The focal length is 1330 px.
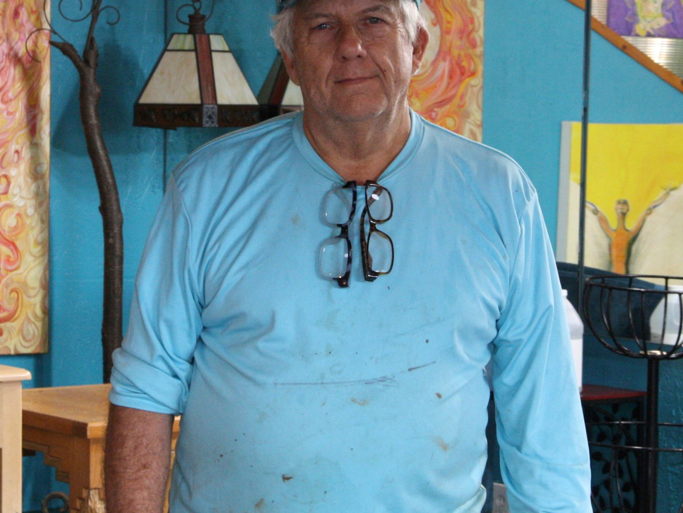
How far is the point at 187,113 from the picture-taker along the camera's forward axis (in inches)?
207

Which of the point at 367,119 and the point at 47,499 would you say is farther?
the point at 47,499

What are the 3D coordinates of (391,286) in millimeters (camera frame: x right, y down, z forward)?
(66, 39, 1756)

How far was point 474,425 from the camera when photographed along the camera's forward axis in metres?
1.79

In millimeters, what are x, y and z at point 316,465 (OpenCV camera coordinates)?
(-32, 270, 1719)

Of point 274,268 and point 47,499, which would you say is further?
point 47,499

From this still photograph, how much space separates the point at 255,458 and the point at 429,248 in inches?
14.2

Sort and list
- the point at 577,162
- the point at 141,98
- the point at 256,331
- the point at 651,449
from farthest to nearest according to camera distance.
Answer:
the point at 141,98 > the point at 577,162 > the point at 651,449 > the point at 256,331

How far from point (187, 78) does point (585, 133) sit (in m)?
1.65

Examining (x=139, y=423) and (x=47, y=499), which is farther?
(x=47, y=499)

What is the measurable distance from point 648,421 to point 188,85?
2353 millimetres

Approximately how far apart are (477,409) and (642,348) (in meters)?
2.11

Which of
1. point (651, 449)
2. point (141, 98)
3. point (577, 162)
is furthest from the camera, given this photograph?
point (141, 98)

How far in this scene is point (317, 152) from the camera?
6.04 ft

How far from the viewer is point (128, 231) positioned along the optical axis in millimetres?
5683

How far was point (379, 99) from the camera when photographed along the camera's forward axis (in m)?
1.78

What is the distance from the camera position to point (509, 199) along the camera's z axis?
1.82 meters

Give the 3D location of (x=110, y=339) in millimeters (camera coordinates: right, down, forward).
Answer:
(-924, 333, 5316)

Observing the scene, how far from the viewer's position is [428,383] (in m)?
1.74

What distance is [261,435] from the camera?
173cm

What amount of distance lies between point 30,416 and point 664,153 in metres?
2.16

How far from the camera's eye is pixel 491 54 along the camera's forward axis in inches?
190

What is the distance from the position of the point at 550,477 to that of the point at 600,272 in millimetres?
2738
